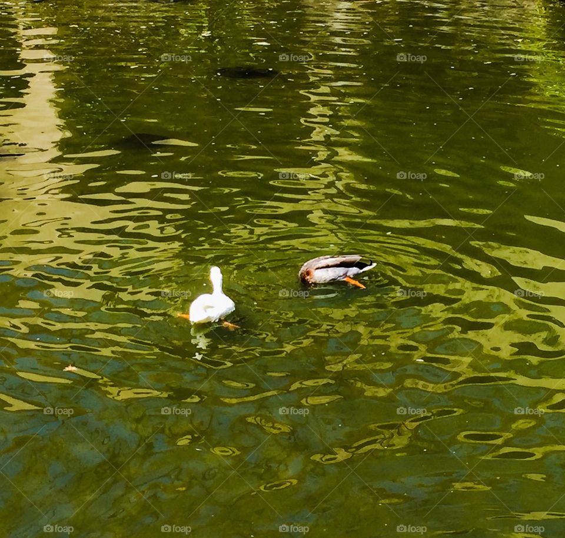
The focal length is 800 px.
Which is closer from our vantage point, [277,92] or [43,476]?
[43,476]

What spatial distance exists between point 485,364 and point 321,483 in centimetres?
219

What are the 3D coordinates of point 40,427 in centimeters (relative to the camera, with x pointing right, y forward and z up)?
(-192, 634, -126)

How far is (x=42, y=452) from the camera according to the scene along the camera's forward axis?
6.08m

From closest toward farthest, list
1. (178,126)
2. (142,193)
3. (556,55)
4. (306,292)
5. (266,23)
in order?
(306,292) → (142,193) → (178,126) → (556,55) → (266,23)

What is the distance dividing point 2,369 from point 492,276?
16.4 ft

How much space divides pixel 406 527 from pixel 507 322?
9.81 feet

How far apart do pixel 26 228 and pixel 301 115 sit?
19.9ft

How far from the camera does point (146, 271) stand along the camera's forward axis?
27.9 feet

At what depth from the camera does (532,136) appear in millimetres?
12938

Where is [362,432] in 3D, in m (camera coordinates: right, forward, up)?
(0.63, 6.28, -1.29)

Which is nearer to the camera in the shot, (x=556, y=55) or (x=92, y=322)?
(x=92, y=322)

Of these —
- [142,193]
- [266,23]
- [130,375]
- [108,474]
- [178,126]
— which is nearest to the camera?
[108,474]

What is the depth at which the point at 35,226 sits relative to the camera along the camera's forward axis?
9.69 m

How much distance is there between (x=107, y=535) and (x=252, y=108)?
10455 millimetres

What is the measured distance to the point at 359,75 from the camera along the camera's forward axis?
55.2 feet

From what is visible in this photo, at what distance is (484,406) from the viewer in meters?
6.62

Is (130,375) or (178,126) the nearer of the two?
(130,375)

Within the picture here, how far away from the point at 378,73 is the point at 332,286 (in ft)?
32.4

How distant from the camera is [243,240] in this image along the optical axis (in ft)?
30.6

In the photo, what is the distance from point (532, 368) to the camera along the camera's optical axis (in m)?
7.11

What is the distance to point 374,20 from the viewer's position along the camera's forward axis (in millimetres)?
23703

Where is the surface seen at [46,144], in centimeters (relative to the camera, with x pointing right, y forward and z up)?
(-376, 1275, 199)
